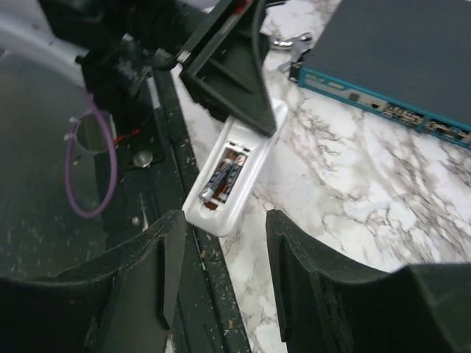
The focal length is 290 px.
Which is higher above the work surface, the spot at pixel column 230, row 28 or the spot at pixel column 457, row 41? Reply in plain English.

The spot at pixel column 230, row 28 is higher.

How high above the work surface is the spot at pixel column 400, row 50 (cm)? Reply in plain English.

Its height is 4.3 cm.

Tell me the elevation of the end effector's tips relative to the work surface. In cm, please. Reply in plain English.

The tips are 25.8 cm up.

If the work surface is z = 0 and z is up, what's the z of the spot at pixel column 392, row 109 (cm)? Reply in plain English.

Its height is 2.8 cm.

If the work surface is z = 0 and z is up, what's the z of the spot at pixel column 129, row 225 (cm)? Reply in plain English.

It's 0.0 cm up.

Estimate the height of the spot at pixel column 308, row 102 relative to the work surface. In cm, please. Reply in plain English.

Its height is 0.0 cm.

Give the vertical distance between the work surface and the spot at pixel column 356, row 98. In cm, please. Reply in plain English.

It's 1.9 cm up.

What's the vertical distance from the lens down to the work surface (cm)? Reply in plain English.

It's 40.1 cm up.

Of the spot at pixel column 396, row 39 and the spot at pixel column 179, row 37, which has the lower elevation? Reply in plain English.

It's the spot at pixel column 396, row 39.

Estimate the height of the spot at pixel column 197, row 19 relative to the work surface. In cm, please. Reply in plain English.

Its height is 22.4 cm.

